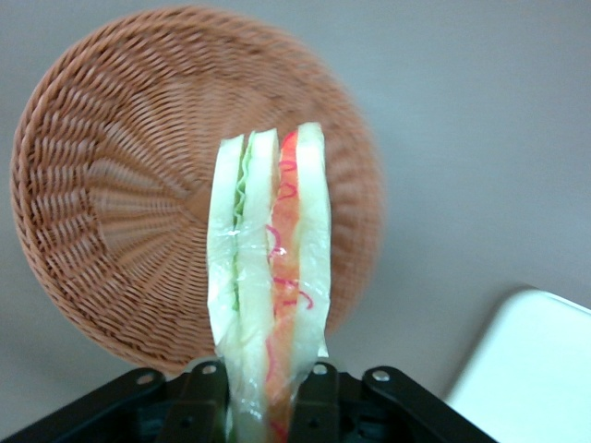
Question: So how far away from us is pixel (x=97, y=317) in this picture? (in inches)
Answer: 12.2

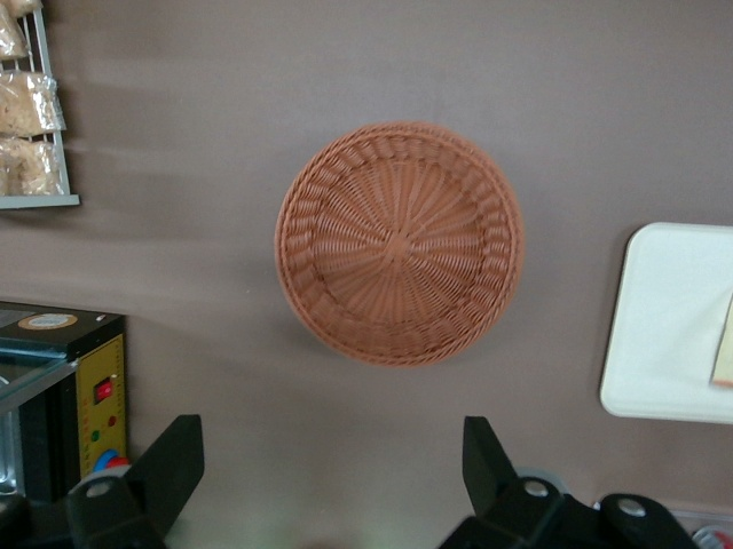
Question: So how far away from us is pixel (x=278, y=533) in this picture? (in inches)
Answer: 26.8

